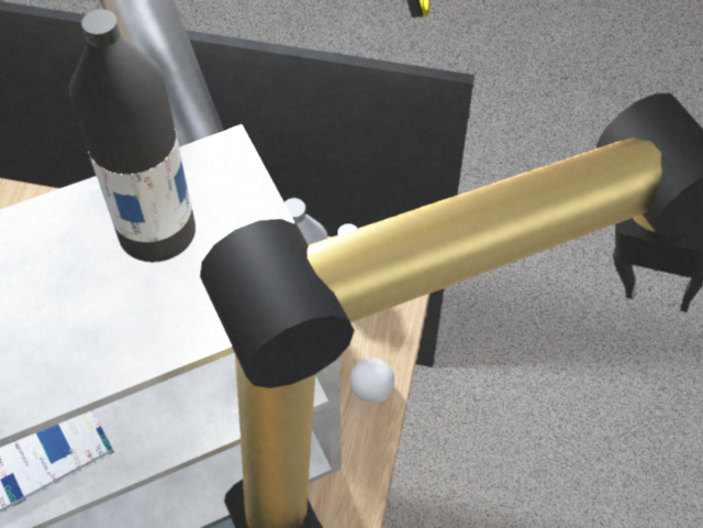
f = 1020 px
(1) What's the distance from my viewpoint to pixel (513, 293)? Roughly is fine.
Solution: about 2.6 m
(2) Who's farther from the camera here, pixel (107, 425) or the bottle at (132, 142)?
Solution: pixel (107, 425)
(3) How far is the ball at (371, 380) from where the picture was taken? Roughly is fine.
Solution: about 1.5 m
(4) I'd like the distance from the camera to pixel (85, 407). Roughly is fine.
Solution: about 1.0 m
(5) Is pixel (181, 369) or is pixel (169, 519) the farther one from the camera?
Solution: pixel (169, 519)
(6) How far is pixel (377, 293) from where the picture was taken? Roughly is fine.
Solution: about 0.9 m
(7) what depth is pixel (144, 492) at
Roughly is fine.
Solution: about 1.4 m
